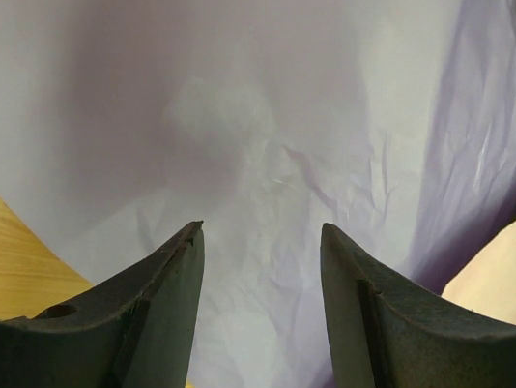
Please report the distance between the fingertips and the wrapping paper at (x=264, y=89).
7.1 cm
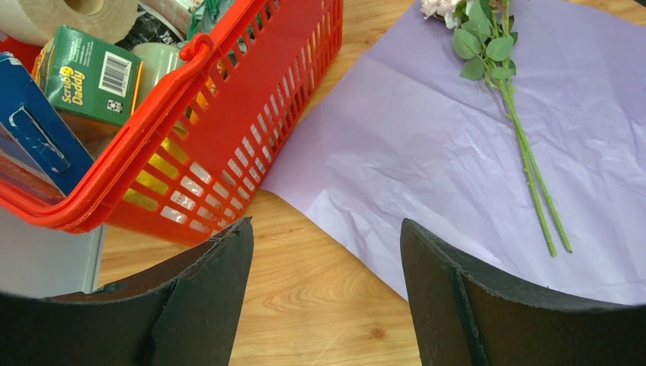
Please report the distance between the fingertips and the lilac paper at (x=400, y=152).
31.3 cm
